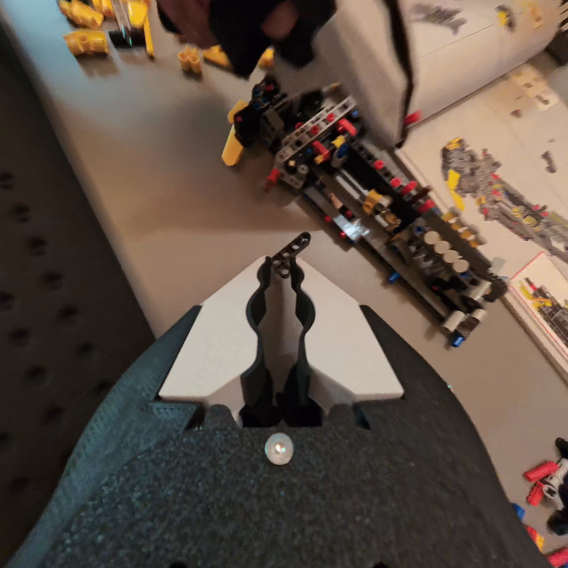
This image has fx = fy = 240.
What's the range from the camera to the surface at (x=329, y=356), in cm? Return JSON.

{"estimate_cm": 7}

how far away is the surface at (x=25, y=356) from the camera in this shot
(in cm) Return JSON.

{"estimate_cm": 12}

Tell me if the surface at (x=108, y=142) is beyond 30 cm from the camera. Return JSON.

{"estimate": false}

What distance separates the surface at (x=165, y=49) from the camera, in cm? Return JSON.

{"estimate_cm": 19}

